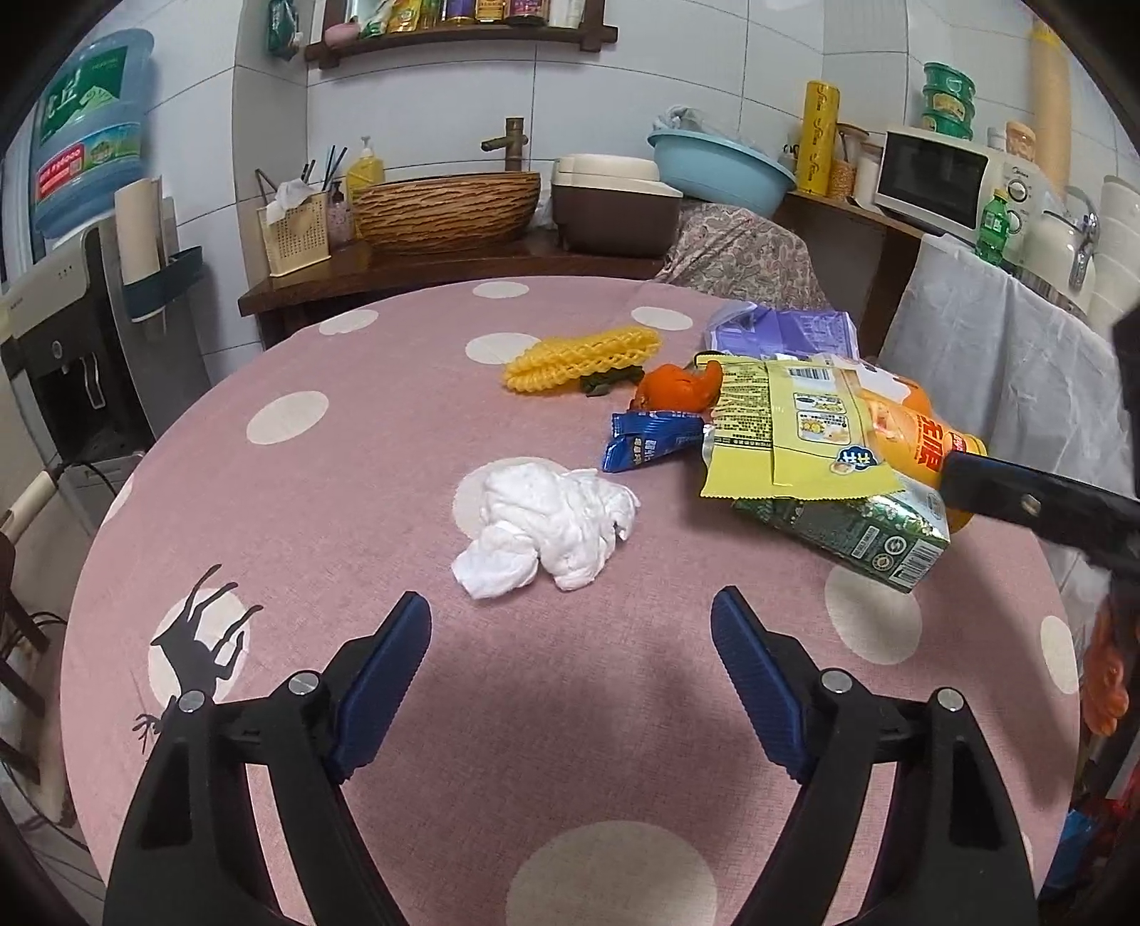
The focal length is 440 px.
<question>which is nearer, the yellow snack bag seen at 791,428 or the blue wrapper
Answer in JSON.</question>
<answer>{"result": "yellow snack bag"}</answer>
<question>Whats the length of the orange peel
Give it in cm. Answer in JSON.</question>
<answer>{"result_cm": 5.0}</answer>
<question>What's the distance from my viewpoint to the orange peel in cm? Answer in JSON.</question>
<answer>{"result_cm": 23.2}</answer>
